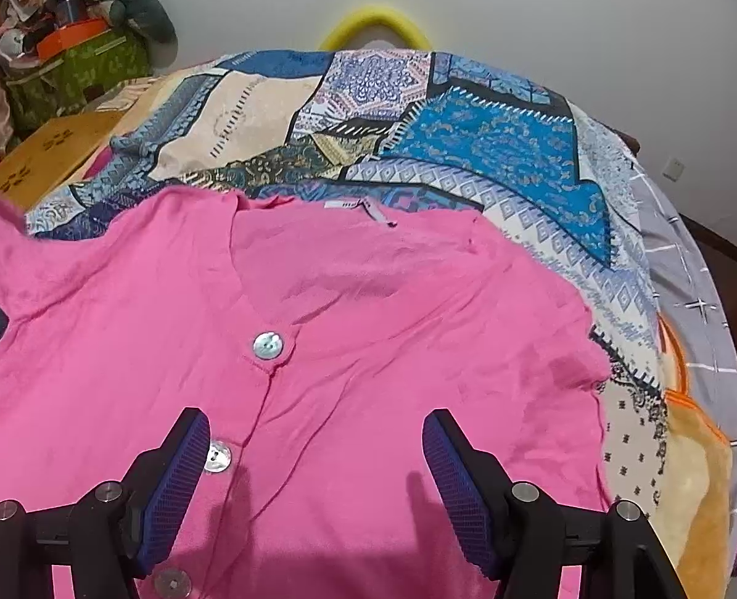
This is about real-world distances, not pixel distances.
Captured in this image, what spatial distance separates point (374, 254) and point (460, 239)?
69mm

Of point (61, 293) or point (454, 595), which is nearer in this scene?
point (454, 595)

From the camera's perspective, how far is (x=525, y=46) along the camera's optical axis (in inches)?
40.82

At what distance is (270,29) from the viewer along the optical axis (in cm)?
115.7

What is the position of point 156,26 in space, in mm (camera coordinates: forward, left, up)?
(1081, 805, 1152)

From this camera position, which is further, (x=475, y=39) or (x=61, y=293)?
(x=475, y=39)

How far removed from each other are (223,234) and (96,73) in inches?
56.77

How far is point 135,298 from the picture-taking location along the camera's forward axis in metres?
0.206

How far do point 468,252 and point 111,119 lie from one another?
0.760 m

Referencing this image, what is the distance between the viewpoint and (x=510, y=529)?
0.066m

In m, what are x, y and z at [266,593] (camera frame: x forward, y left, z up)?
(0.115, 0.037, -0.118)

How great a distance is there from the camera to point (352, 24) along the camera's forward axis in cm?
109.5

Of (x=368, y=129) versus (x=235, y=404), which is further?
(x=368, y=129)

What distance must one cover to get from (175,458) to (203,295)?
0.145m

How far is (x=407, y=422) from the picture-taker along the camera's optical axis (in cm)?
17.5

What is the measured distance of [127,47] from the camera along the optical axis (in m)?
1.085

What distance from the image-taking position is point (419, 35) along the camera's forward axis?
1097mm

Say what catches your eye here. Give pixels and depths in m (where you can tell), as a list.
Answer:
- wooden board (42, 161): 0.506 m
- patchwork bedspread (498, 148): 0.417 m
- orange blanket (695, 469)
- pink shirt (325, 383): 0.179 m
